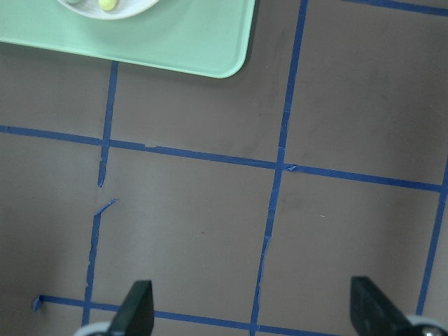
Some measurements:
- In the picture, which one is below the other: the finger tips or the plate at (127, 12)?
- The finger tips appear below the plate at (127, 12) in the picture.
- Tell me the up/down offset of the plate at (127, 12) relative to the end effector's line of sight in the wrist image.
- According to the wrist camera, the plate at (127, 12) sits relative to the claw's center line at 9.3 inches up.
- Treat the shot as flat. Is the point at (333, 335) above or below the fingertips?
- The point at (333, 335) appears below the fingertips in the shot.
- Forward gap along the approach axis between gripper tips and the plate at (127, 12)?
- The remaining forward travel before the fingers are even with the plate at (127, 12) is 11.6 inches.
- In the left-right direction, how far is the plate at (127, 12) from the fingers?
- The lateral move that lines the hand up with the plate at (127, 12) is 5.7 inches to the left.
